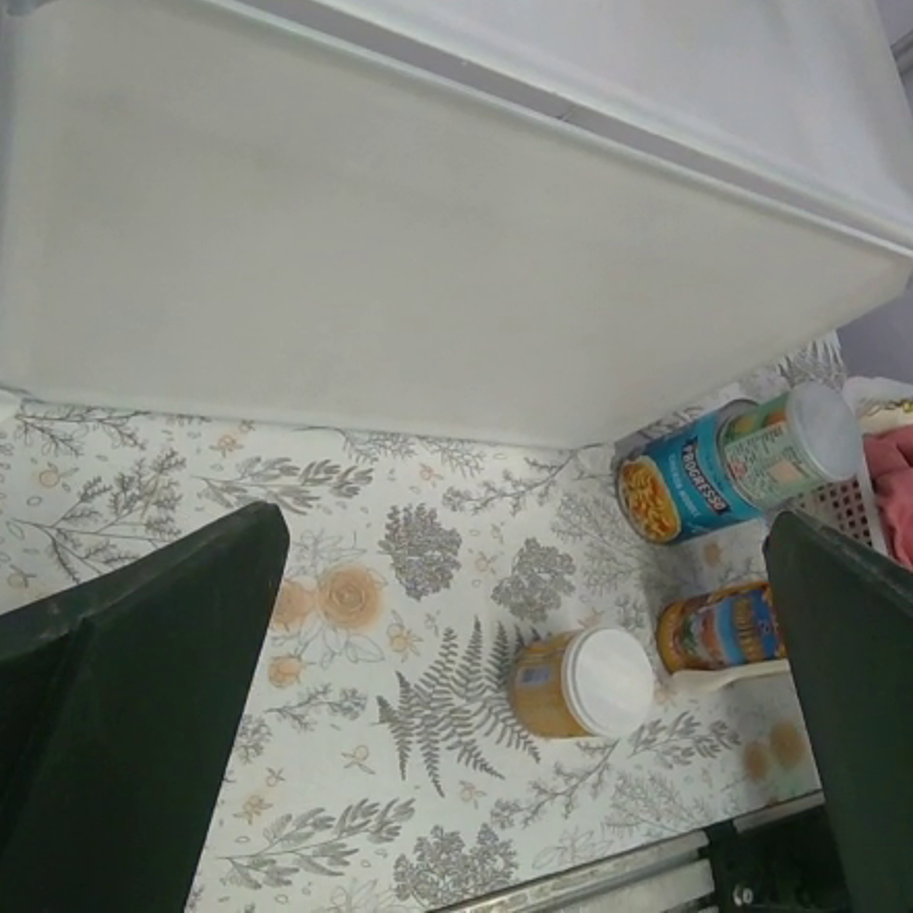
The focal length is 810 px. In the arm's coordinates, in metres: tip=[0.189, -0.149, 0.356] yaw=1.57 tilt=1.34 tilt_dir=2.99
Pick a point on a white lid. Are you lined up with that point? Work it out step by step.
White lid: pixel (607, 669)
Spot straight below the gripper: (149, 691)
Error right in the picture ≈ 0.241 m
Error up in the picture ≈ 0.022 m
Picture right, in the arm's axes = (cos(yaw), sin(yaw)) = (cos(1.57), sin(1.57)) = (0.001, 1.000)
Picture up, in the arm's axes = (-sin(yaw), cos(yaw)) = (-1.000, 0.001)
Move = error right · picture right + error up · picture up = 0.241 · (0.001, 1.000) + 0.022 · (-1.000, 0.001) = (-0.022, 0.241) m
New position = tip + move = (0.189, -0.149) + (-0.022, 0.241) = (0.167, 0.092) m
Length of the move = √((-0.022)² + 0.241²) = 0.242 m
Lined up (within 0.02 m)? 0.242 ≥ 0.02, so no
